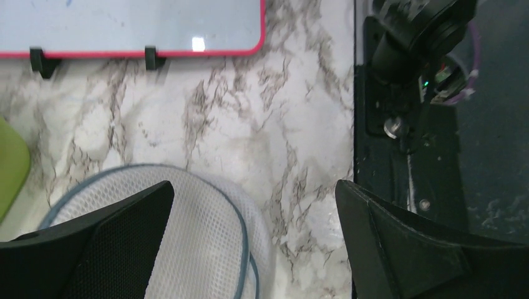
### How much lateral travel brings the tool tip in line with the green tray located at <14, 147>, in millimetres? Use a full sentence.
The horizontal offset in the image from the tool tip to the green tray located at <14, 147> is 269 millimetres to the left.

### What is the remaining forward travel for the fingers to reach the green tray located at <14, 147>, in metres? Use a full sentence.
Along the tool axis, the green tray located at <14, 147> sits beyond the tool tip by 0.113 metres.

